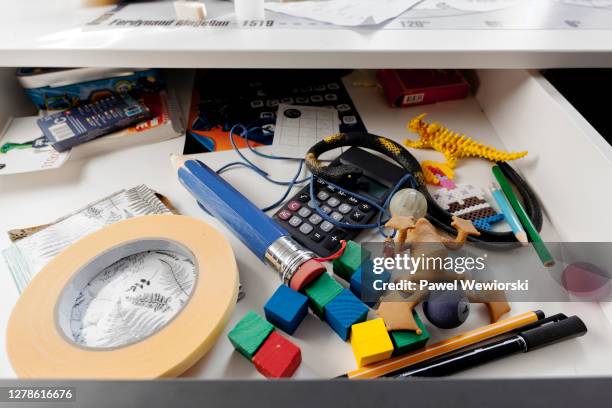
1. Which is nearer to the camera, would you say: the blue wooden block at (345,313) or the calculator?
the blue wooden block
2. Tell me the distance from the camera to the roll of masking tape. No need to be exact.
243 millimetres
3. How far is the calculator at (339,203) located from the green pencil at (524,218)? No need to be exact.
119 millimetres
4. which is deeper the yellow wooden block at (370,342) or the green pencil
the green pencil
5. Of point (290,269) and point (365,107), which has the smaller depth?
point (290,269)
